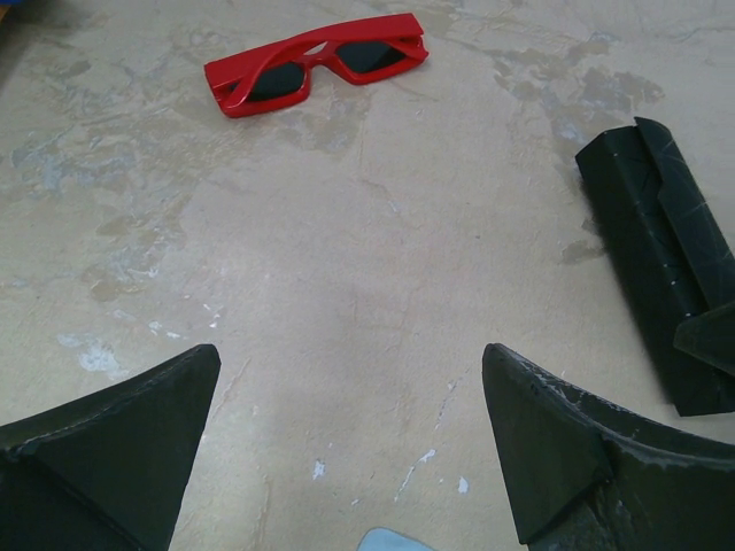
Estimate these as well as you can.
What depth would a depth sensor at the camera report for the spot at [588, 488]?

7.7 centimeters, roughly.

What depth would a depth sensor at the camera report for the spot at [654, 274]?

23.5 centimeters, roughly.

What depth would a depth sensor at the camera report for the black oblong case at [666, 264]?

23.0 centimeters, roughly.

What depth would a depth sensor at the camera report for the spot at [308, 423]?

22.3 centimeters, roughly.

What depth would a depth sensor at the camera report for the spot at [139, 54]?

29.3 centimeters, roughly.

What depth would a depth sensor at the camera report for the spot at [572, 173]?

29.1 centimeters, roughly.

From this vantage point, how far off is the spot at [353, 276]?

Roughly 25.2 centimeters.

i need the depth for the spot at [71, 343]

The depth is 22.5 centimeters.

